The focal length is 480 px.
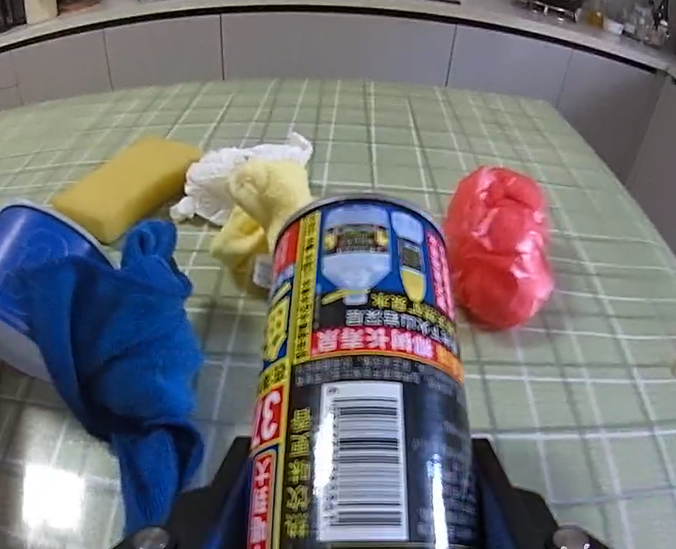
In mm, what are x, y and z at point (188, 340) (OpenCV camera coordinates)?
(-62, 26, 188)

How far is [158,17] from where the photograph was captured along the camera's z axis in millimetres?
1354

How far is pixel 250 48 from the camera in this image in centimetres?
142.8

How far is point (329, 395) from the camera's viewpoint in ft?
0.297

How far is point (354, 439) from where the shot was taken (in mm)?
84

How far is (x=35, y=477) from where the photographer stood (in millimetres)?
163

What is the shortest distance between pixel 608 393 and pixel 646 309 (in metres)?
0.086

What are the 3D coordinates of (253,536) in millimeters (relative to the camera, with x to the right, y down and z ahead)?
(-17, 50, 81)

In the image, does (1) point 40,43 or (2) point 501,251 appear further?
(1) point 40,43

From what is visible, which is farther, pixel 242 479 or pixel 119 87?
pixel 119 87

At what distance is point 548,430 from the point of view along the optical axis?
0.194 meters

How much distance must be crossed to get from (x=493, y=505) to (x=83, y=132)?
1.561 ft

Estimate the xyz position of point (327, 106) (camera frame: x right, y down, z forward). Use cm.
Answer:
(-1.1, -16.5, 44.7)

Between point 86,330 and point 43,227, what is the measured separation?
51 mm

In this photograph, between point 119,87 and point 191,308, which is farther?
point 119,87

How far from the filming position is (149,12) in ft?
4.379

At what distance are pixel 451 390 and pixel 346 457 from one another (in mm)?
29

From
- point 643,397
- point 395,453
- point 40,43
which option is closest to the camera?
point 395,453

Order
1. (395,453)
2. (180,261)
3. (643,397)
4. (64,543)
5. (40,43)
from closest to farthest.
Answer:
1. (395,453)
2. (64,543)
3. (643,397)
4. (180,261)
5. (40,43)

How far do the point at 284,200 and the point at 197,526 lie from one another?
162 mm

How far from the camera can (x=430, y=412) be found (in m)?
0.090

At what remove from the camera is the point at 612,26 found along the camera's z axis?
157.3cm

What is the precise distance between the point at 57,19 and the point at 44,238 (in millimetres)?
1796
